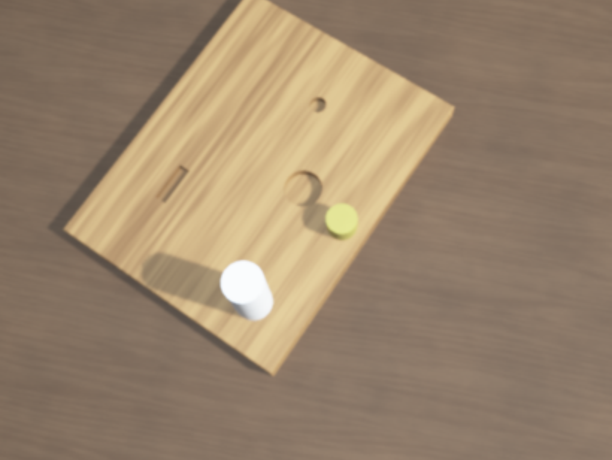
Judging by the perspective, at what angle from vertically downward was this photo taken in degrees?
about 17°
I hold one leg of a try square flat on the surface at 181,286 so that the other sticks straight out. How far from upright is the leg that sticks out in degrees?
about 0°
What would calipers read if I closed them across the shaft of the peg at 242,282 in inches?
about 0.8 in
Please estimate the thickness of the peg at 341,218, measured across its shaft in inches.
about 0.7 in
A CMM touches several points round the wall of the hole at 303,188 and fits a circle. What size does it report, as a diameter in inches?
about 0.9 in
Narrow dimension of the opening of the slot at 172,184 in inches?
about 0.3 in
